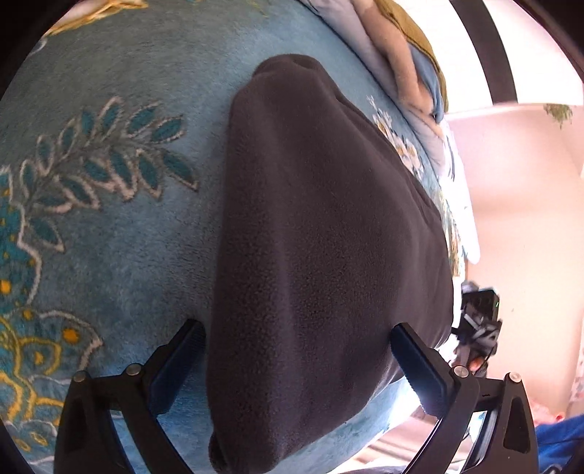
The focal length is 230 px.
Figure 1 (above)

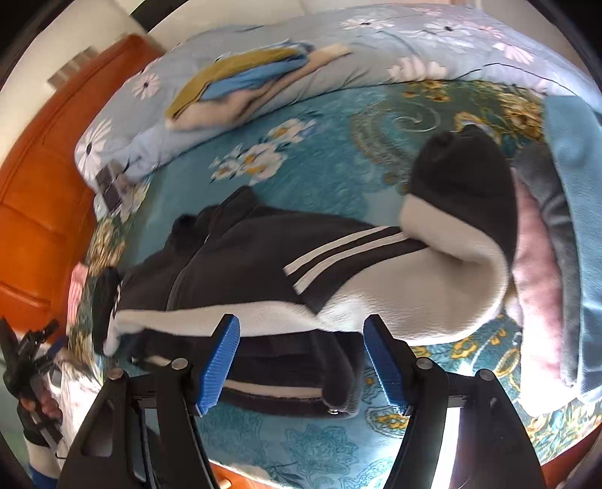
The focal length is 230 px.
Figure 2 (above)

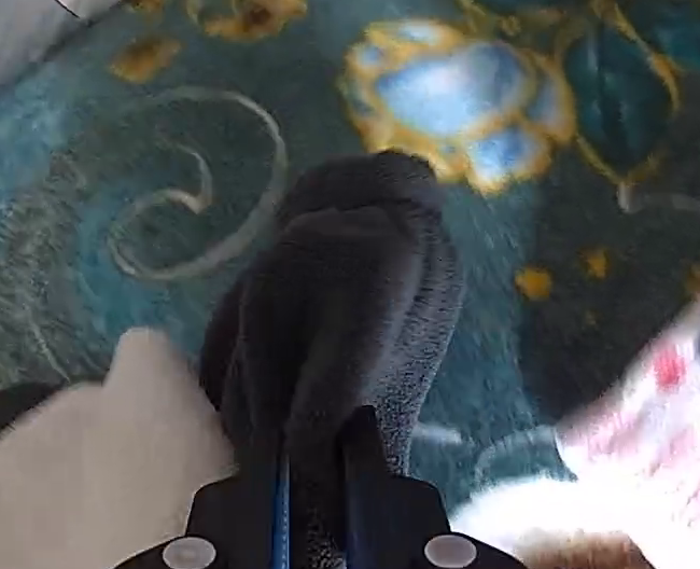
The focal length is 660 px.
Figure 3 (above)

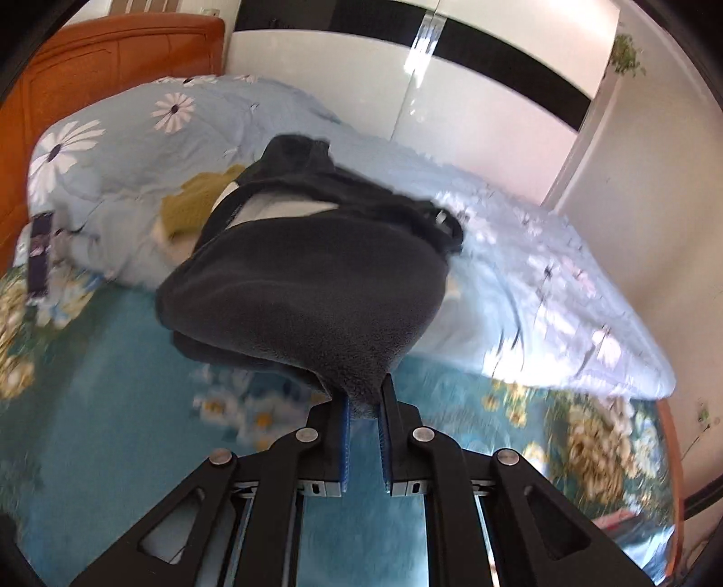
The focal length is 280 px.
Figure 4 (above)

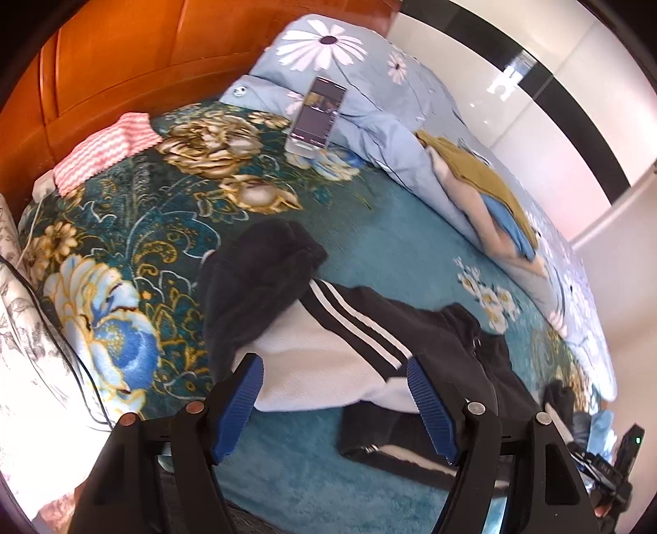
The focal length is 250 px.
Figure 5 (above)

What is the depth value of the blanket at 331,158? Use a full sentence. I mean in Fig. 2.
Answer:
In camera coordinates, the blanket at 331,158 has a depth of 0.302 meters.
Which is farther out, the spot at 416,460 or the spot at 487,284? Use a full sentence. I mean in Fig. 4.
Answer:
Of the spot at 416,460 and the spot at 487,284, the camera is farther from the spot at 487,284.
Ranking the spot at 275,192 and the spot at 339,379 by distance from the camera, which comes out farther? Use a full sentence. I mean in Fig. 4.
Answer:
Between the spot at 275,192 and the spot at 339,379, the one lying at greater depth is the spot at 275,192.
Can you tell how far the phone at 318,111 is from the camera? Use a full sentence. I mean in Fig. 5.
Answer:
The camera sees the phone at 318,111 at a depth of 0.391 meters.
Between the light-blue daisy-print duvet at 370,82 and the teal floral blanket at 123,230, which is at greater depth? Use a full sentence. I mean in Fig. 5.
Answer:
Between the light-blue daisy-print duvet at 370,82 and the teal floral blanket at 123,230, the more distant from the lens is the light-blue daisy-print duvet.
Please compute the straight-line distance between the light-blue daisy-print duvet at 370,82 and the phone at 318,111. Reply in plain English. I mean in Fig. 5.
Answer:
Straight-line distance, the light-blue daisy-print duvet at 370,82 to the phone at 318,111: 0.210 meters.
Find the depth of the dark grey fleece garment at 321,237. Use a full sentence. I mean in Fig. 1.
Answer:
The dark grey fleece garment at 321,237 is at a depth of 0.114 meters.
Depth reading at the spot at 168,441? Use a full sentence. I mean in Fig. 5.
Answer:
The camera is separated from the spot at 168,441 by 0.057 meters.
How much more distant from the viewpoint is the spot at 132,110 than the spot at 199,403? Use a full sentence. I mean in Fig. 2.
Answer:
How much farther the spot at 132,110 is than the spot at 199,403 from the camera: 0.468 meters.
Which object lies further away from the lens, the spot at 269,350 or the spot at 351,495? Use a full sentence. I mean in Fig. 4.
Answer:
Depth comparison of the spot at 269,350 and the spot at 351,495: the farther is the spot at 351,495.
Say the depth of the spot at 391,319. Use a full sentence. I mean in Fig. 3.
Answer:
The z-distance from the camera to the spot at 391,319 is 0.128 meters.
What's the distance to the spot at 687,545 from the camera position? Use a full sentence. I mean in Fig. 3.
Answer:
The depth of the spot at 687,545 is 0.128 meters.
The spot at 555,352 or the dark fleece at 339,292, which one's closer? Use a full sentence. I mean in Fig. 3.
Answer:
Checking the dark fleece at 339,292 against the spot at 555,352, the one with less depth is the dark fleece at 339,292.
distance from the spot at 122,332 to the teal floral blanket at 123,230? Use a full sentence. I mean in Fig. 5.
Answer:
In the real scene, the spot at 122,332 and the teal floral blanket at 123,230 are separated by 0.138 meters, point to point.
